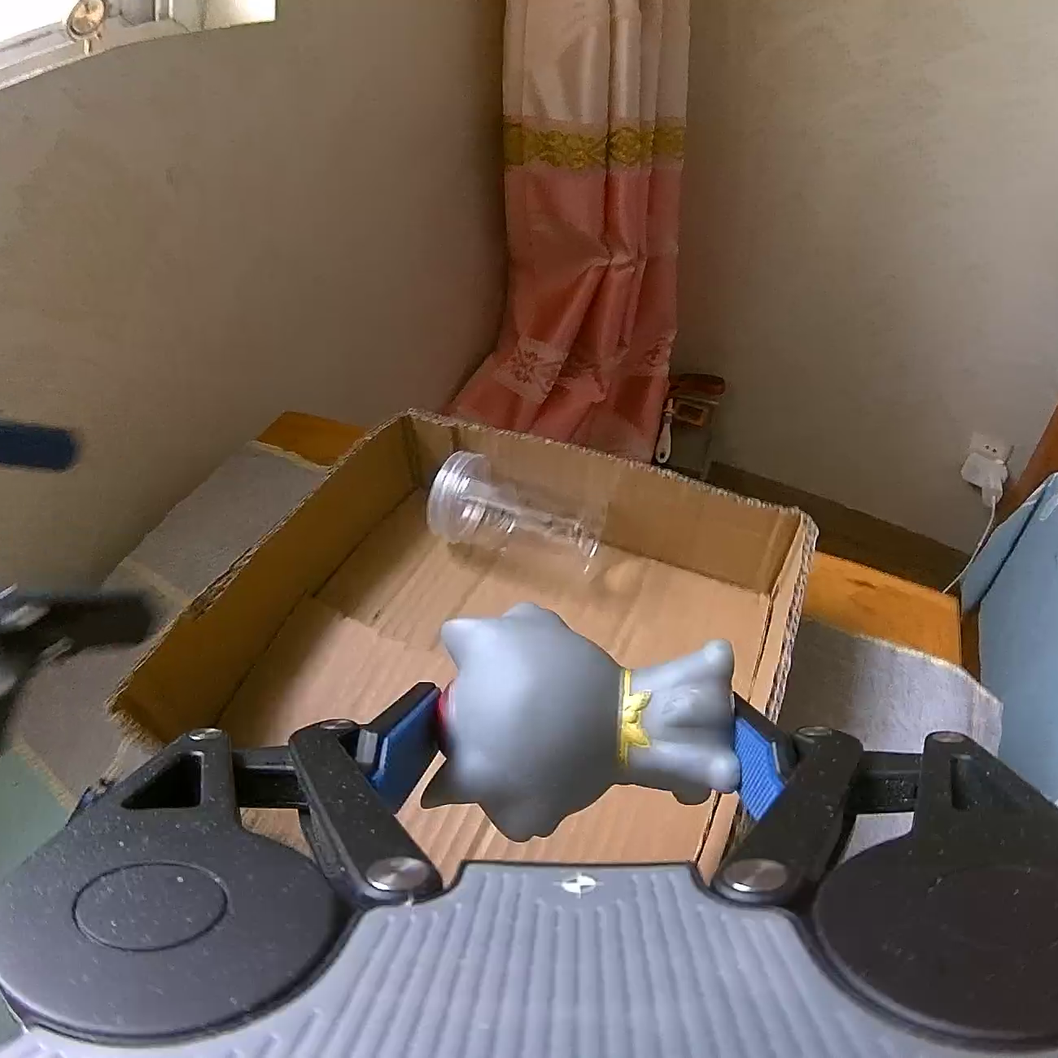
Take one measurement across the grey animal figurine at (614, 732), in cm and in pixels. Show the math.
True span: about 6.1 cm
Opposite edges: (441, 712), (733, 746)
Apparent span = sqrt((733 - 441)^2 + (746 - 712)^2) = 294 px
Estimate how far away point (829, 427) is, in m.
1.07
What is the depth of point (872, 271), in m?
0.84
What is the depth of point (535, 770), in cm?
11.4
